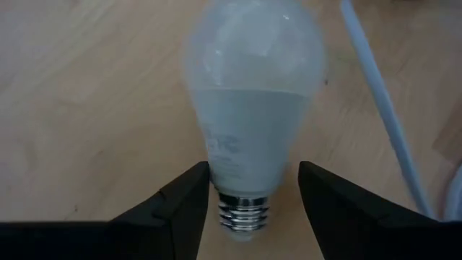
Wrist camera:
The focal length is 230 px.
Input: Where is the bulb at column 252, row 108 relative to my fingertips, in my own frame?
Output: Shift 0.2 centimeters to the left, 3.0 centimeters up and 0.2 centimeters forward.
